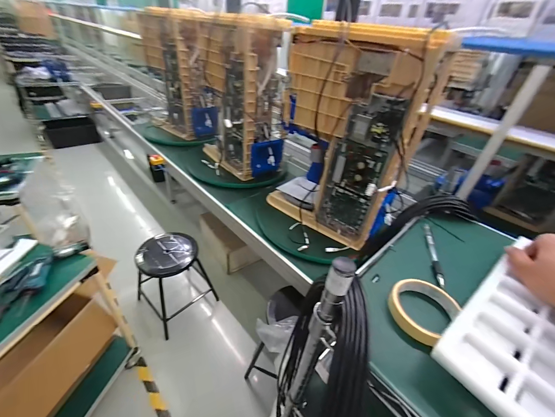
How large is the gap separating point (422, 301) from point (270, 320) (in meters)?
0.824

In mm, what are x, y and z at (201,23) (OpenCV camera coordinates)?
(-414, -1010, 1346)

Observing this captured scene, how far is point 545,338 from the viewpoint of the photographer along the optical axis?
29.1 cm

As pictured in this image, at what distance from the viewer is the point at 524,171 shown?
50.98 inches

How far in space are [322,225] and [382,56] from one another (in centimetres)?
70.3

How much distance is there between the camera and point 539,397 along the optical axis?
0.777 feet

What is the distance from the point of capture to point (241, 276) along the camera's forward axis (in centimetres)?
168.9

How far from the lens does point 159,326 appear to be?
55.54 inches

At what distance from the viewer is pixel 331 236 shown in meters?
1.175

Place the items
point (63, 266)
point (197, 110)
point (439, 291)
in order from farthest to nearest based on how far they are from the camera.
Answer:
point (197, 110), point (63, 266), point (439, 291)

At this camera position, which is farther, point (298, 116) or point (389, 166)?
point (298, 116)

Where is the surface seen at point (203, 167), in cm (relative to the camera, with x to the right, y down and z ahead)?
(-47.7, -26.3, 158.5)

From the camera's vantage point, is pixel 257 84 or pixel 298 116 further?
pixel 257 84

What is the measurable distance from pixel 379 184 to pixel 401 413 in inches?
32.22

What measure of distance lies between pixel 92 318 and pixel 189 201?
1.247m

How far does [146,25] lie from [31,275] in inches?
64.54

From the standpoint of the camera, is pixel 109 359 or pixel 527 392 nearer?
pixel 527 392

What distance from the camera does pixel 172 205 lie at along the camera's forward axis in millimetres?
2209

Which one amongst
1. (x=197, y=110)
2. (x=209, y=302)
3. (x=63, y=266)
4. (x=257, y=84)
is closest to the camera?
(x=63, y=266)

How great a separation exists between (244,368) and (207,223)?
3.034 feet

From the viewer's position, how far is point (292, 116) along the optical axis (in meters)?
1.049

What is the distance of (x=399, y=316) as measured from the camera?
318 mm

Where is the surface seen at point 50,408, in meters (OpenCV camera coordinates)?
(-0.757, 0.663, 0.821)
